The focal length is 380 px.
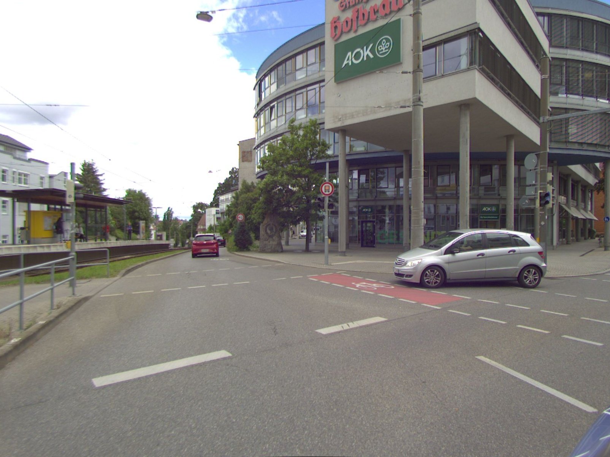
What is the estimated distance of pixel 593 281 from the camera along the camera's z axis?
1120 cm

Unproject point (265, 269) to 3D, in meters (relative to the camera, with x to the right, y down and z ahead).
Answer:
(-1.50, 1.51, 14.66)

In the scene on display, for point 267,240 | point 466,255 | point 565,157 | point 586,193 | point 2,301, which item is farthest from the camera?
point 586,193

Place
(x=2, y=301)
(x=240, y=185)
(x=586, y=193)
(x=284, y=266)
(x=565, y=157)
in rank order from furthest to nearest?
(x=240, y=185)
(x=586, y=193)
(x=565, y=157)
(x=284, y=266)
(x=2, y=301)

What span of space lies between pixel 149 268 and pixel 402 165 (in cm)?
2190

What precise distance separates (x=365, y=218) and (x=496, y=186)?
34.6 feet

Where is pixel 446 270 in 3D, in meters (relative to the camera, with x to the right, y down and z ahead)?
(3.84, 1.09, 10.20)

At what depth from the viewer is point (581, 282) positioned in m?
11.1

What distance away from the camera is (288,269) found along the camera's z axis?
577 inches

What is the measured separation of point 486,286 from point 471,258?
0.82 metres

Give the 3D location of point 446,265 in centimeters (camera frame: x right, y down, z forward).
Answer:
(384, 97, 1021)

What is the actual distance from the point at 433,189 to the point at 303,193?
40.2ft

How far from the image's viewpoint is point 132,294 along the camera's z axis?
29.7 feet

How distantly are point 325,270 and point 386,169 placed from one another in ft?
74.3

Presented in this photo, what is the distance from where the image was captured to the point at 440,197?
30.0 meters

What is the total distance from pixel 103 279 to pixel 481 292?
426 inches

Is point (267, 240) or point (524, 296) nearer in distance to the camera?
point (524, 296)

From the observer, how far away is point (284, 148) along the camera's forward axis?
2537 cm

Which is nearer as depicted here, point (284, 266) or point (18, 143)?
point (284, 266)

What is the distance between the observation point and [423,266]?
10215mm

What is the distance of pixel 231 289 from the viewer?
32.0ft

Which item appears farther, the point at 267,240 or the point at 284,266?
the point at 267,240

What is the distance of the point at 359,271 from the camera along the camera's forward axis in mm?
13573
